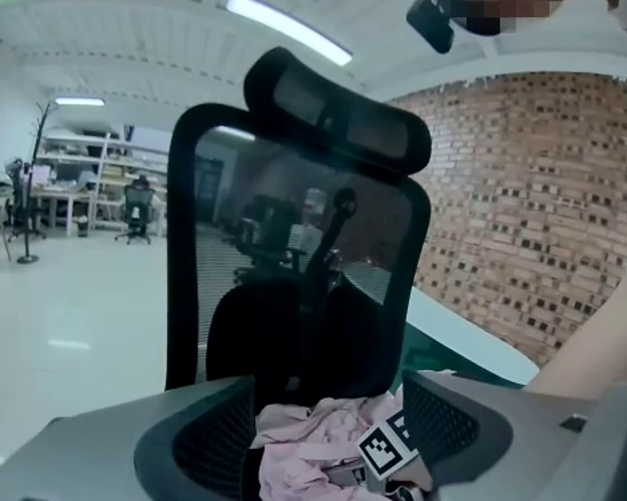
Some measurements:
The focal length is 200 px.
- what is distance of pixel (x=161, y=295) to the camera
A) 175.2 cm B) 88.9 cm
- A
- Tell me the distance from the viewpoint to pixel (x=516, y=207).
A) 87.3 cm B) 52.7 cm
- A
- Please report the distance between the lens and pixel (x=358, y=187).
A) 35.0 cm B) 13.2 cm C) 57.0 cm D) 21.5 cm
- A
- What distance separates pixel (x=186, y=147) from the camera?
A) 26.5 cm B) 259.6 cm C) 56.7 cm D) 121.3 cm
- A
- Estimate the distance from the camera to pixel (x=401, y=136).
A) 52.3 cm B) 80.9 cm C) 33.9 cm D) 125.1 cm
- C
- Measure the straight-line distance from pixel (x=488, y=179) to pixel (x=516, y=207).
A) 111.9 cm B) 55.5 cm C) 27.5 cm D) 13.6 cm
- C
- If you measured from the camera, would pixel (x=488, y=179) or pixel (x=412, y=111) be closer?
A) pixel (x=412, y=111) B) pixel (x=488, y=179)
- B
